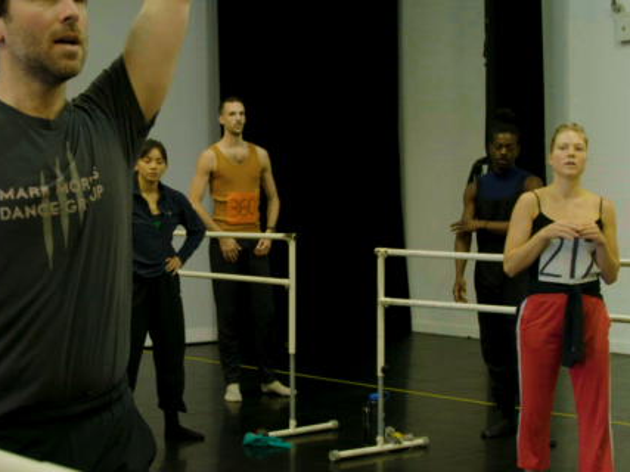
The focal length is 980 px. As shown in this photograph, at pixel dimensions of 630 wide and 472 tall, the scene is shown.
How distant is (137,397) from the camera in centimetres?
533

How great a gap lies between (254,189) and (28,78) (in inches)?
165

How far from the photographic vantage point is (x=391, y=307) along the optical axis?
801cm

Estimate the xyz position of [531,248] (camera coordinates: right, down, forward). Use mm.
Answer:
(719, 42, 3358)

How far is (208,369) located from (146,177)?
2234 millimetres

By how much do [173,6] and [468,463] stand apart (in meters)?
2.79

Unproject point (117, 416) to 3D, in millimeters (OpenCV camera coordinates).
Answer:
(-289, 265, 1420)

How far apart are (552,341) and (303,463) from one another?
1136 mm

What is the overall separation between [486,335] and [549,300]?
125 centimetres

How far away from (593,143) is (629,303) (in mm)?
1094

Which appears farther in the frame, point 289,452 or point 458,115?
point 458,115

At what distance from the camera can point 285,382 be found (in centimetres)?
574

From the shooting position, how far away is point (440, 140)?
26.1 feet

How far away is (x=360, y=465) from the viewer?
389cm

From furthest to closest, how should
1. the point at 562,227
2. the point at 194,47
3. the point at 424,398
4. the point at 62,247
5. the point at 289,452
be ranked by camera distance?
the point at 194,47
the point at 424,398
the point at 289,452
the point at 562,227
the point at 62,247

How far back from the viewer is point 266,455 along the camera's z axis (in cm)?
400

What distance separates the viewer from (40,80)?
1368 millimetres

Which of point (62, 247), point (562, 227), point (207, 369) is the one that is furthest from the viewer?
point (207, 369)

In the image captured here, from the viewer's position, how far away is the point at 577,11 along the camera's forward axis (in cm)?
692

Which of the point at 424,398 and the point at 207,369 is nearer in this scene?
the point at 424,398

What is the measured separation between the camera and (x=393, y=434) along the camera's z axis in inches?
163

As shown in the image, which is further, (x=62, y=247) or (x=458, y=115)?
(x=458, y=115)

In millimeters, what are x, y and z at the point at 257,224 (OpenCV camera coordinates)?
(-327, -63, 5576)
